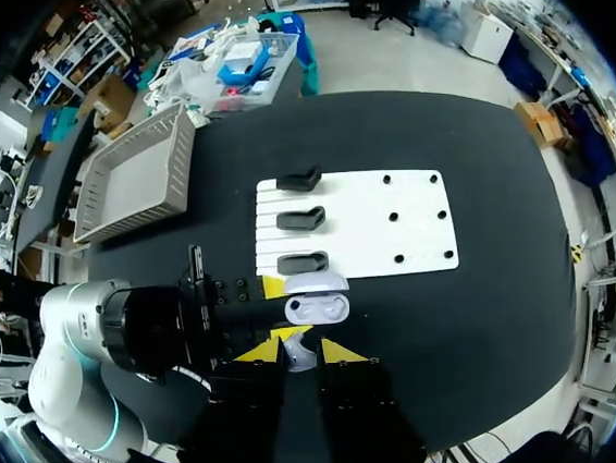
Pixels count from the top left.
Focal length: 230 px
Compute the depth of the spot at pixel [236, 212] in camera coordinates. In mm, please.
361 mm
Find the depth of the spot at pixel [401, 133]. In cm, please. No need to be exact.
36 cm
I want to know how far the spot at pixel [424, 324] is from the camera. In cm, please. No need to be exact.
28 cm
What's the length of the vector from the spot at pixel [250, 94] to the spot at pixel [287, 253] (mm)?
533 mm
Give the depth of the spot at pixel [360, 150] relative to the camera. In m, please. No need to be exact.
0.36 m
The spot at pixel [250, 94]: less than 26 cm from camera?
No
